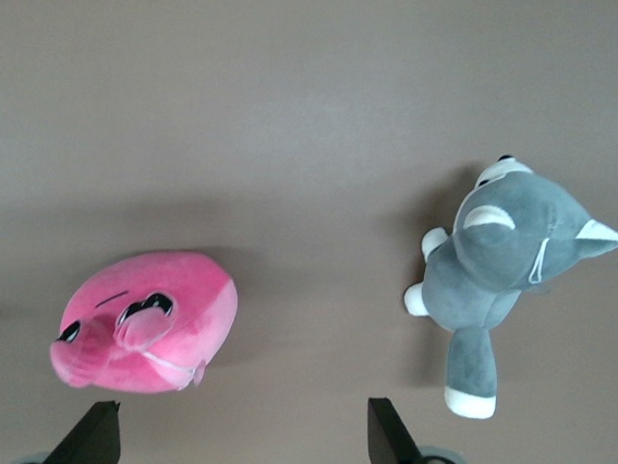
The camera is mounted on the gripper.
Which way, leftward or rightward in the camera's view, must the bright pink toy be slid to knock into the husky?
Rightward.

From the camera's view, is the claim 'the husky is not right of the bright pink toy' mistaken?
Yes.

